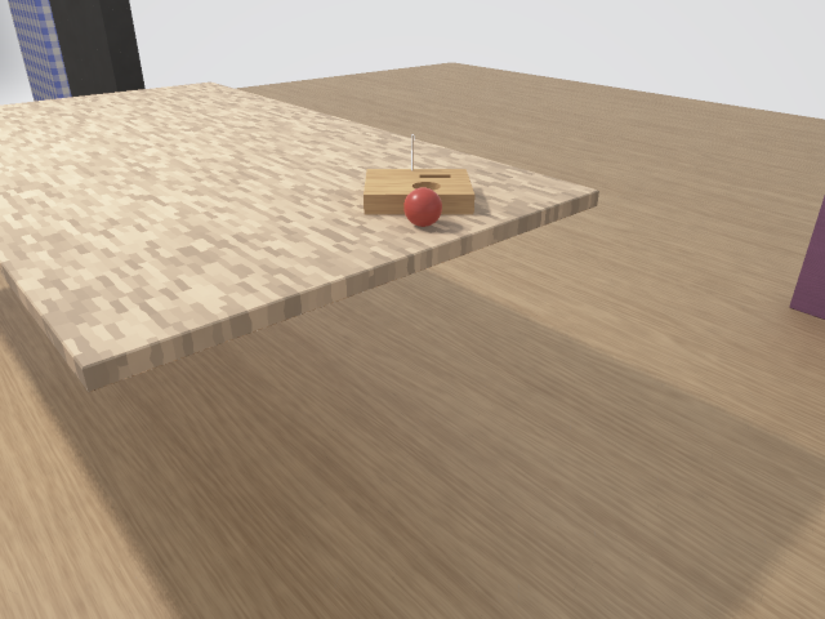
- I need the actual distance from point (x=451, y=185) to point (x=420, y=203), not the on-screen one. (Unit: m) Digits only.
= 0.130
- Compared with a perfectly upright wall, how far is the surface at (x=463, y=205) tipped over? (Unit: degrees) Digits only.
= 0
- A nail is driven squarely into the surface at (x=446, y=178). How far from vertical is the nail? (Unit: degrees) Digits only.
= 2
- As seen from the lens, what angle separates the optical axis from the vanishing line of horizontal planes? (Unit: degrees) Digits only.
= 28
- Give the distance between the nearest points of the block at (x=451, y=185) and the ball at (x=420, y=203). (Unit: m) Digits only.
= 0.019
